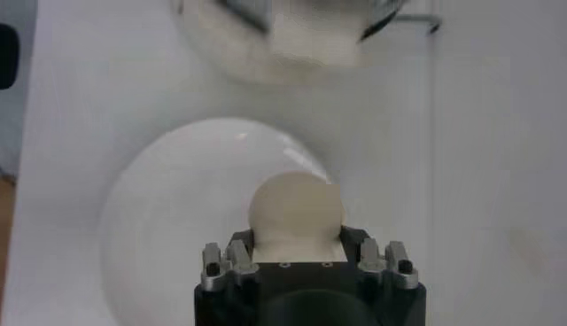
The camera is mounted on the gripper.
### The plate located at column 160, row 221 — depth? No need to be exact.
36 cm

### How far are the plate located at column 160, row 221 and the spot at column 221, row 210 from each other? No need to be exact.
8 cm

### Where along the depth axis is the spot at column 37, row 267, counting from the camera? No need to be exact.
33 cm

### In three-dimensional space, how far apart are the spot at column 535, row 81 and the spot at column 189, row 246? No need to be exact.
49 cm

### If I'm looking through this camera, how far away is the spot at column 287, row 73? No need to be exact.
36 cm

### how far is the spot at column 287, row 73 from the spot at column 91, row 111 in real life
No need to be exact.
24 cm

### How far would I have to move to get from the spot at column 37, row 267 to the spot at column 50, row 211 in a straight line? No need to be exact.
6 cm

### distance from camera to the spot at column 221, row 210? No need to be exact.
39 cm

